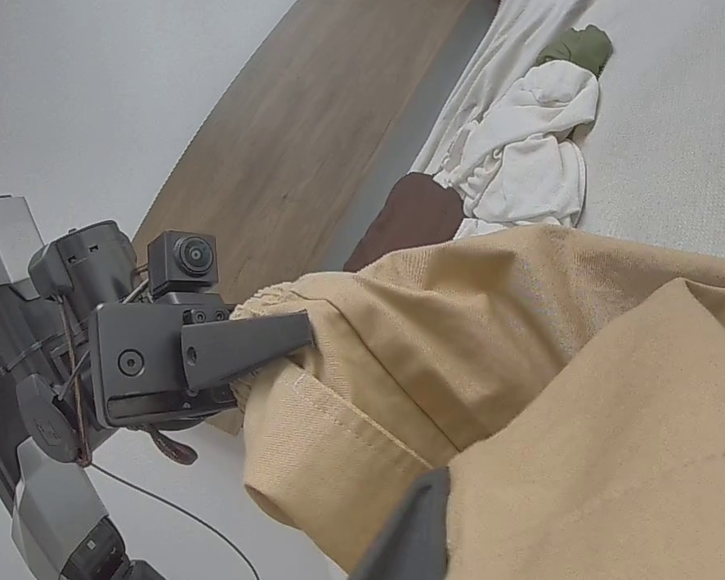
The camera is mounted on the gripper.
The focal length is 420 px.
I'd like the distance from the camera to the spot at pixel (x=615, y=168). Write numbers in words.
ten inches
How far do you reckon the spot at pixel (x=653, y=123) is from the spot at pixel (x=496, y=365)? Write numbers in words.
nine inches
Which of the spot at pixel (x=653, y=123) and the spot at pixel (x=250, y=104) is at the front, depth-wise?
the spot at pixel (x=653, y=123)
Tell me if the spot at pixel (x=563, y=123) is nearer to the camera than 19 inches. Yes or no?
yes
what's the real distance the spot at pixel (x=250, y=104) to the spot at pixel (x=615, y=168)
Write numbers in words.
thirty-five inches
